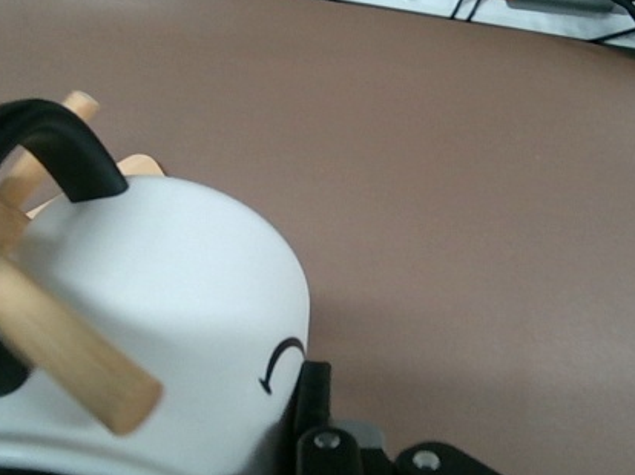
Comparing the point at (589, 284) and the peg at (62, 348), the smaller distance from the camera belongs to the peg at (62, 348).
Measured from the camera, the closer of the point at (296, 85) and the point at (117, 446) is the point at (117, 446).
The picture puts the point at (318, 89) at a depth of 18 inches.
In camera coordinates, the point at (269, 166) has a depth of 18 inches.
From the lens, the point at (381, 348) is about 17 inches away.
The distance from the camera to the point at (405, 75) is 19 inches.
